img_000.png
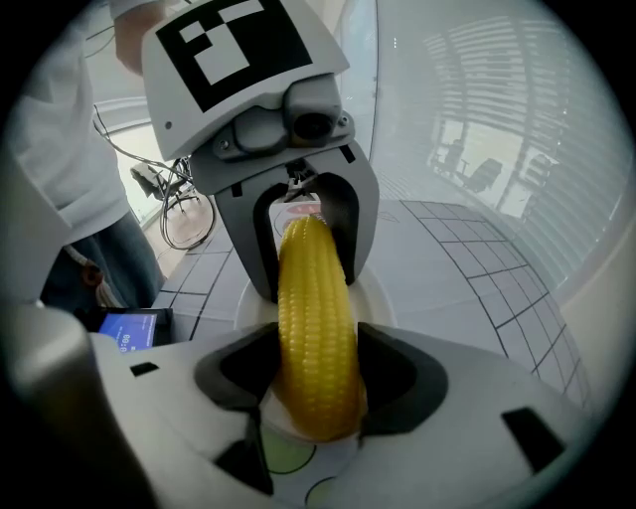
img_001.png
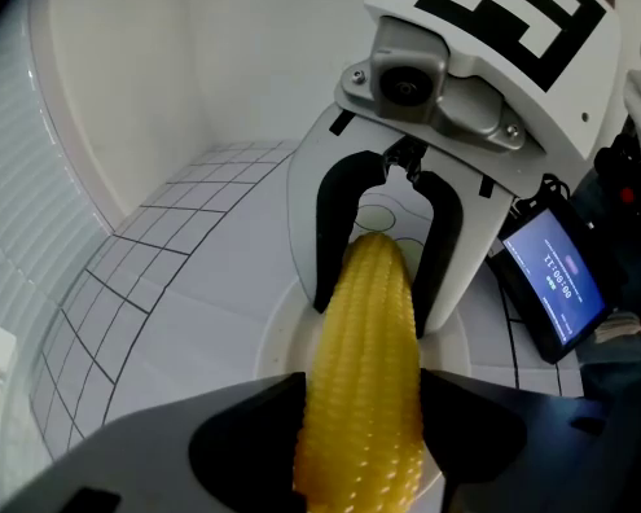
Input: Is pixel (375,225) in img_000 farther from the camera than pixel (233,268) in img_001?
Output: No
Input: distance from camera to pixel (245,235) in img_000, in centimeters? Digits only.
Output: 8.8
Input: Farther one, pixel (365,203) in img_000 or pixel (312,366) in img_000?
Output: pixel (365,203) in img_000
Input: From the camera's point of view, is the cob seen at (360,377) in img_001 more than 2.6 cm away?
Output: Yes
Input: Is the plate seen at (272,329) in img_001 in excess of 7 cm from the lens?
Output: Yes
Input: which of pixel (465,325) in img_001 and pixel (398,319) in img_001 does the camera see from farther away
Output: pixel (465,325) in img_001
